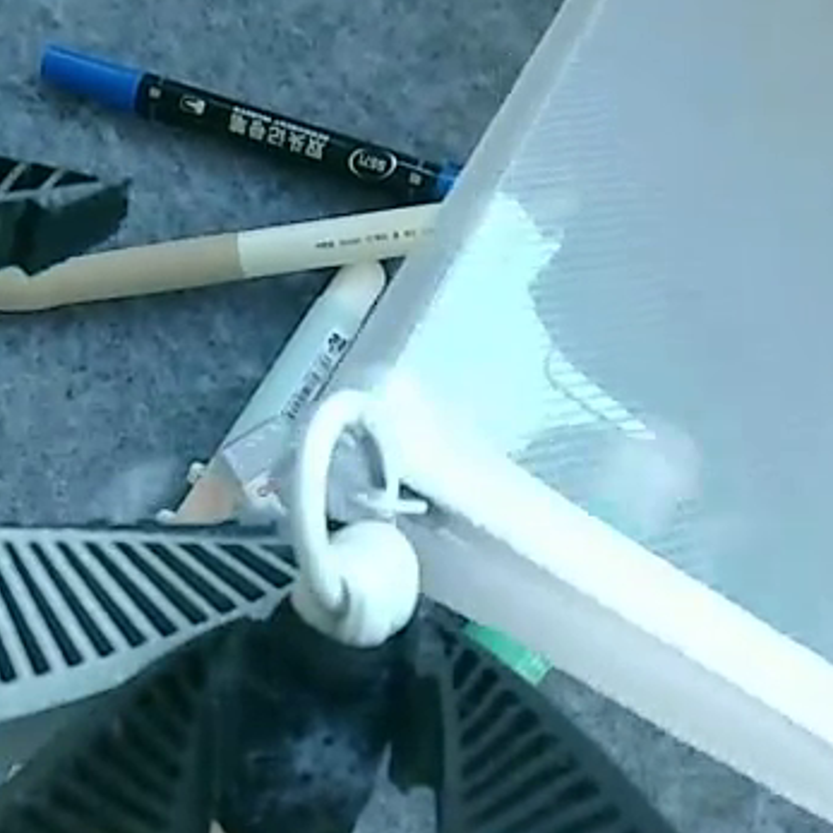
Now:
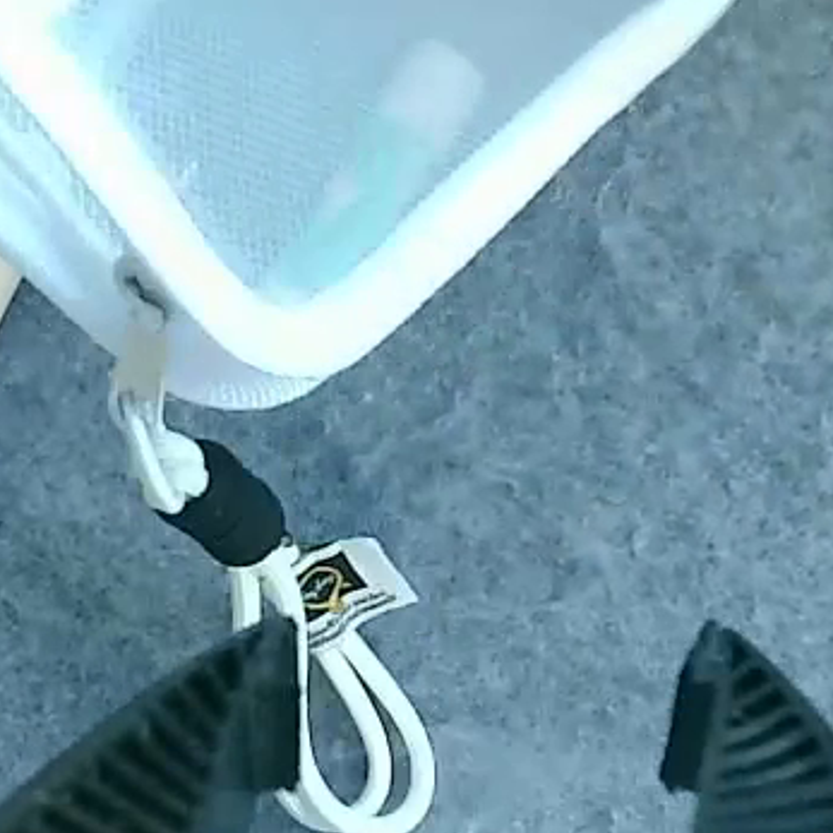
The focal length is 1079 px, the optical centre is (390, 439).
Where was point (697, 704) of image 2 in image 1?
on the gripper
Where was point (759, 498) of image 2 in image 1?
out of view
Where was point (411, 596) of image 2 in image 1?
out of view
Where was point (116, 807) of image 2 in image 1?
on the gripper
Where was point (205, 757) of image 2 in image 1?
on the gripper
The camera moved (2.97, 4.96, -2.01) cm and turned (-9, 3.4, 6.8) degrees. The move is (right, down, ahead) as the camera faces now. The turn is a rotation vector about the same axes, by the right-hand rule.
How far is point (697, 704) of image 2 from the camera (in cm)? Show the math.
In image 1: it moves with the camera, so can't triangulate
Depth ~ 11.1 cm
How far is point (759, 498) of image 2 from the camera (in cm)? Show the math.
In image 1: out of view, so can't triangulate
Depth ~ 27.2 cm
